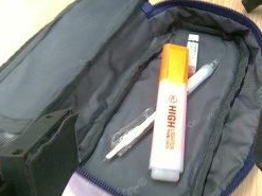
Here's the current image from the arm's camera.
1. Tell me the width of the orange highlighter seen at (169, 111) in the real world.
2.5 centimeters
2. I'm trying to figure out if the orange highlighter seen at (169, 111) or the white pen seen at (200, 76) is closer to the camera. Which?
The orange highlighter
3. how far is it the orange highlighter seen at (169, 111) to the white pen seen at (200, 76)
5.9 centimeters
